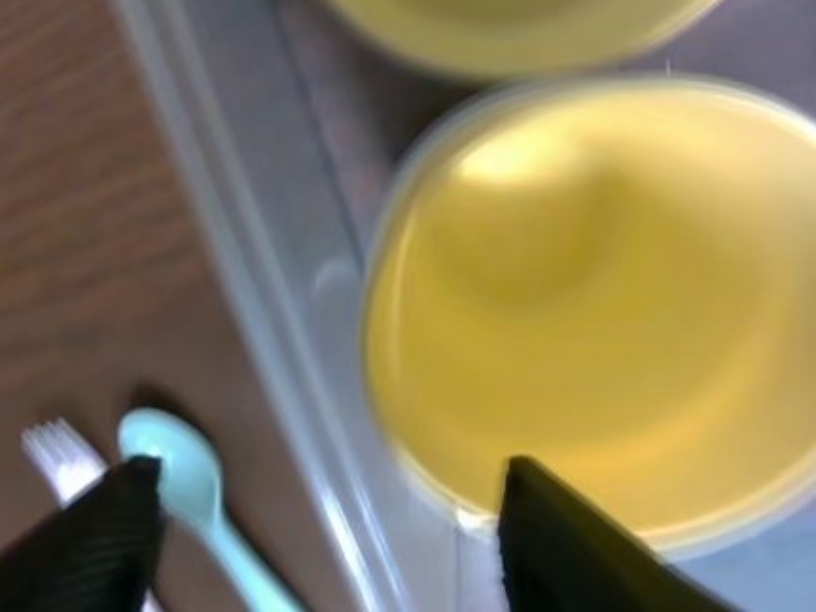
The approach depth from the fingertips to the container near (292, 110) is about 5.6 in.
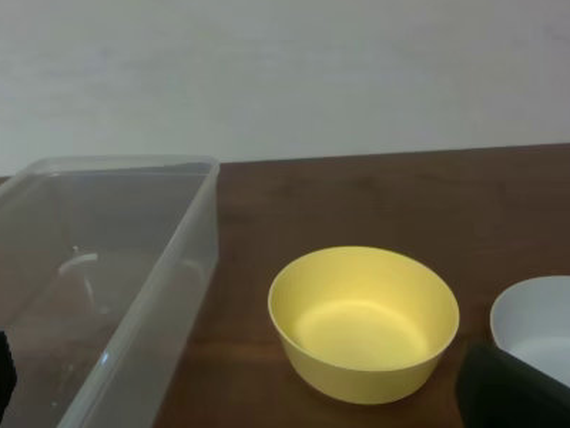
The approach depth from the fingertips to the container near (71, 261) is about 12.6 in.
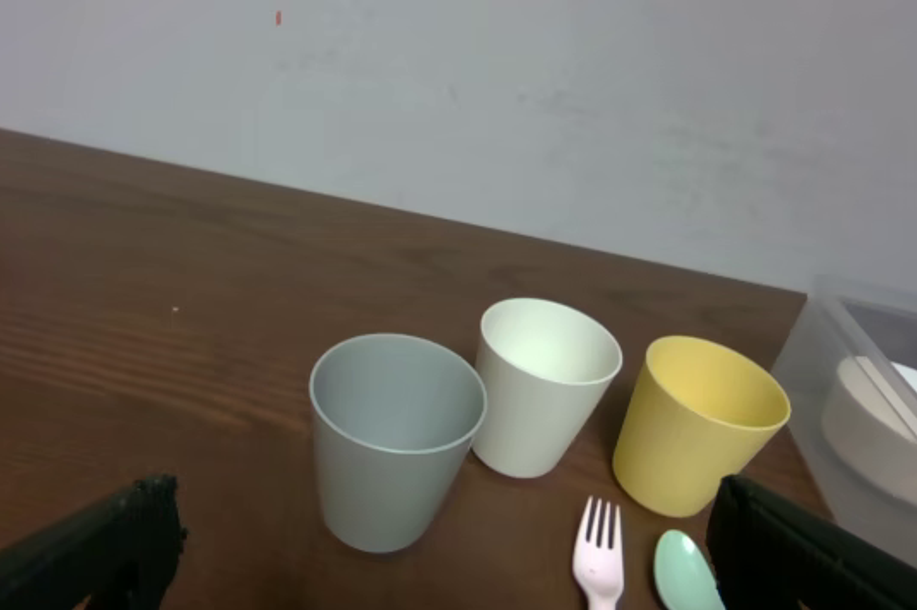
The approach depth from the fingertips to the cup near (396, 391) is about 6.6 in.
